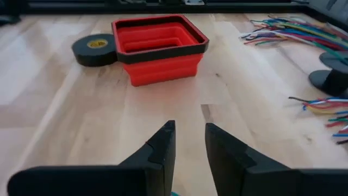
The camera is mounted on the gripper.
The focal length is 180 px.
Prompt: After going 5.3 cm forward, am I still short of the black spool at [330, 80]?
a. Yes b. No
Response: a

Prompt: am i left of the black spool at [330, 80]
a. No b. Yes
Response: b

